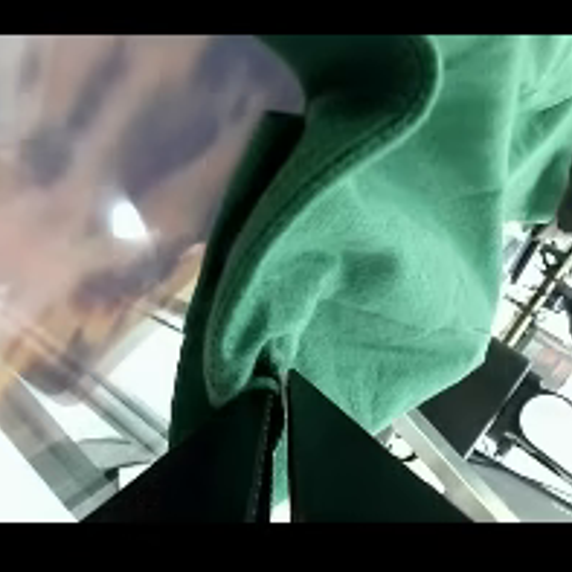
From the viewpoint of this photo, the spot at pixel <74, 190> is 13.2 centimetres away.
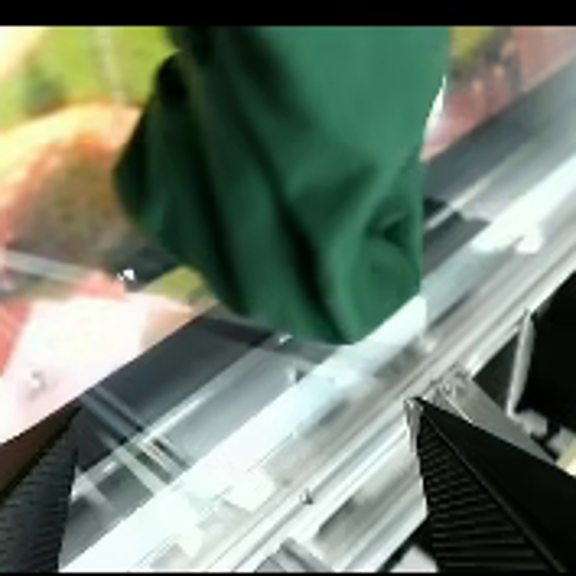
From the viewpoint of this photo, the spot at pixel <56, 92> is 25.1 centimetres away.
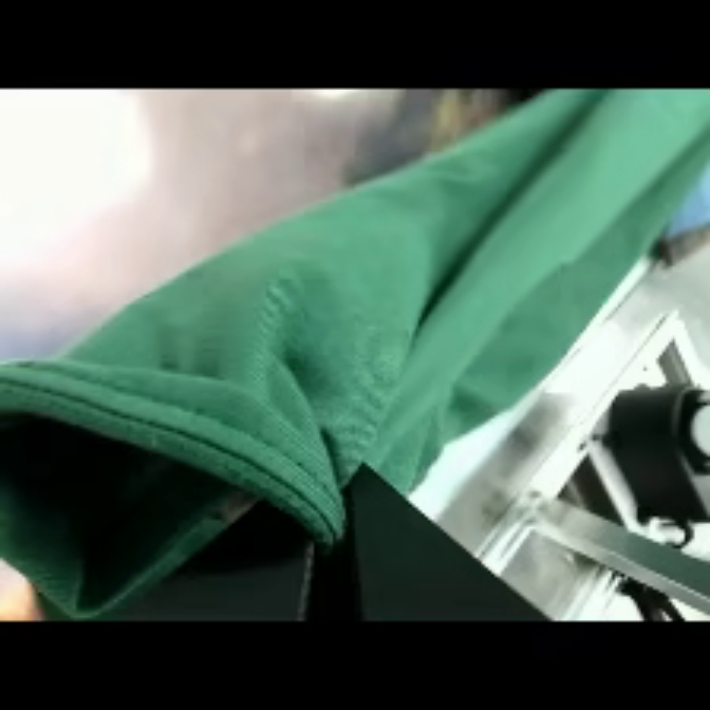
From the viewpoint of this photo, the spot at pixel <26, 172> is 44.9 centimetres away.
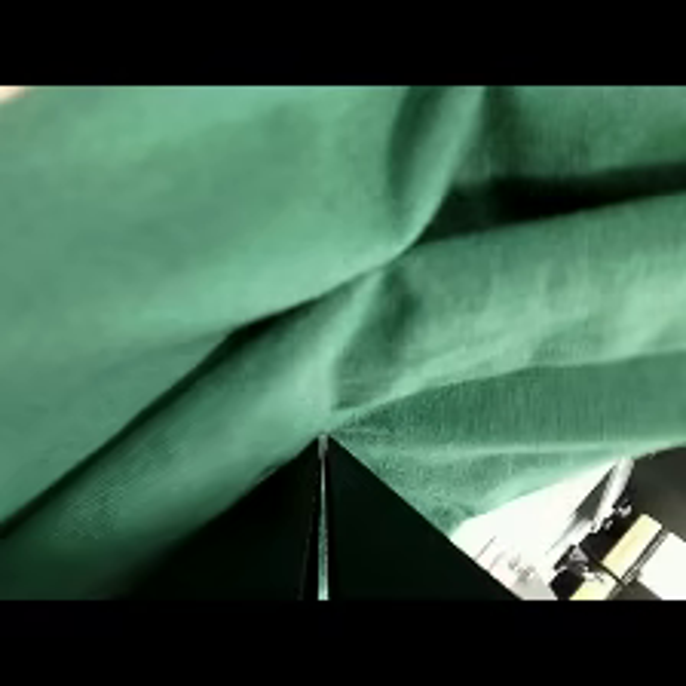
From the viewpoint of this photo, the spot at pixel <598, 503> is 50.1 centimetres away.
